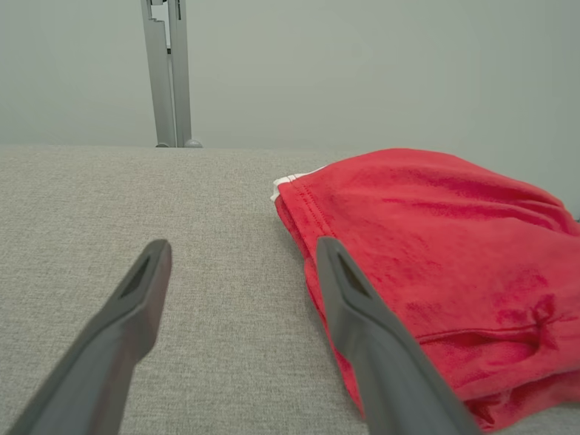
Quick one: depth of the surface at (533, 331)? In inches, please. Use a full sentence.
The surface at (533, 331) appears at a camera distance of 7.2 inches.
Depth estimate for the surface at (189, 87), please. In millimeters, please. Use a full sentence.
The surface at (189, 87) lies at roughly 695 millimeters from the camera.
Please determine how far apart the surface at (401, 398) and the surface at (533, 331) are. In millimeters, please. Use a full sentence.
The distance separating the surface at (401, 398) and the surface at (533, 331) is roughly 148 millimeters.
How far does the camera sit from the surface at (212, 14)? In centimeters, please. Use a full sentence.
The surface at (212, 14) appears at a camera distance of 63.1 centimeters.
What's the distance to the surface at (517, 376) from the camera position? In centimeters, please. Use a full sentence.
Looking through the camera, the surface at (517, 376) is about 16.9 centimeters away.
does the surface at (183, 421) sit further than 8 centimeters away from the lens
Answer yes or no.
Yes.
